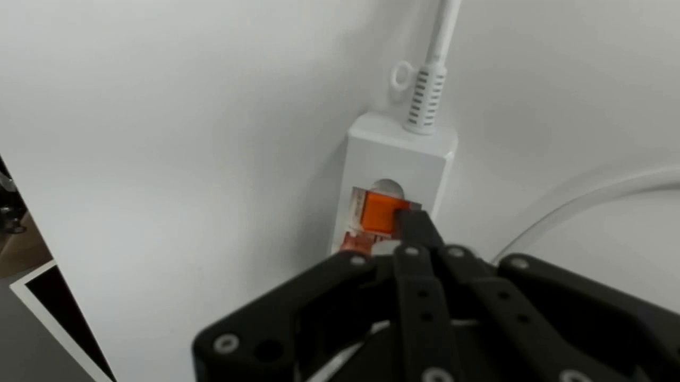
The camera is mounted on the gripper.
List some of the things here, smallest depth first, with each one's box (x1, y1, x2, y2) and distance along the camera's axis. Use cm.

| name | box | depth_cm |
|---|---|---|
| white cable | [404, 0, 461, 135] | 17.8 |
| white cable | [492, 167, 680, 264] | 18.0 |
| white power strip | [329, 112, 458, 254] | 18.7 |

